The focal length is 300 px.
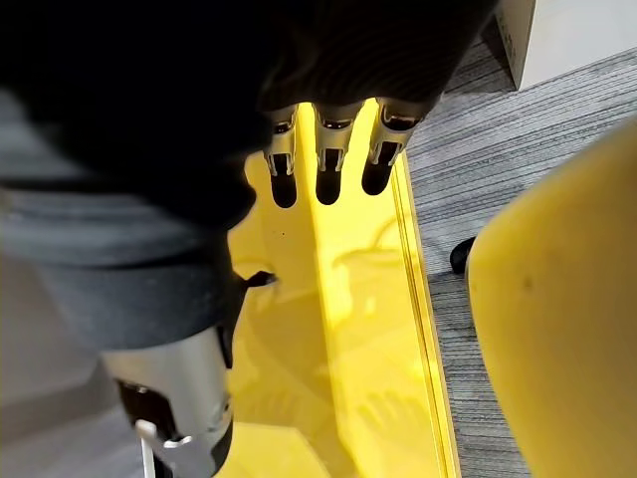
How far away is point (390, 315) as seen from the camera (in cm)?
41.7

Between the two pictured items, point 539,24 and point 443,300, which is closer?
point 539,24

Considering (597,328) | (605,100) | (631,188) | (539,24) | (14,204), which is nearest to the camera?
(14,204)

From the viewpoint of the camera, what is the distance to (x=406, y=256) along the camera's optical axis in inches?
16.35

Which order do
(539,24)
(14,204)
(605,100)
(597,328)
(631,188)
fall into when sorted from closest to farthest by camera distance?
(14,204) < (631,188) < (597,328) < (539,24) < (605,100)

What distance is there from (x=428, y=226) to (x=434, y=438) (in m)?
0.362

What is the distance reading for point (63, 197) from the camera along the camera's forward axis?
4.4 centimetres

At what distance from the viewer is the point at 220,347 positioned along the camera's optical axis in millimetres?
68

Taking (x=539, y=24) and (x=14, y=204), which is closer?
(x=14, y=204)

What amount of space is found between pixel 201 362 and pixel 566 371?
0.568ft

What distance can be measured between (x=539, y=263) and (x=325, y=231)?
318mm

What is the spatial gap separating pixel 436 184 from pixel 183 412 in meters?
0.607

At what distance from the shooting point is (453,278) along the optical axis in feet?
1.869

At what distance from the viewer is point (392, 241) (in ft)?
1.365

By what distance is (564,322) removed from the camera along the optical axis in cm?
14.5

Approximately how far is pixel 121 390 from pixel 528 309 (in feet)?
0.604

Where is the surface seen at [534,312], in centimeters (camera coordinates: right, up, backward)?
(11.8, -3.2, -15.7)

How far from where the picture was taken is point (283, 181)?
15.0 centimetres

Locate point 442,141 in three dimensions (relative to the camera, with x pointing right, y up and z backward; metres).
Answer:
(0.253, 0.210, -0.575)

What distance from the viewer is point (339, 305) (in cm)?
44.5

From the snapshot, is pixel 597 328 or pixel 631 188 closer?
pixel 631 188

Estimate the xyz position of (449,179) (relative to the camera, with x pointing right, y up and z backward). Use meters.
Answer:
(0.265, 0.137, -0.572)

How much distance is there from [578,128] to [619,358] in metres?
0.519
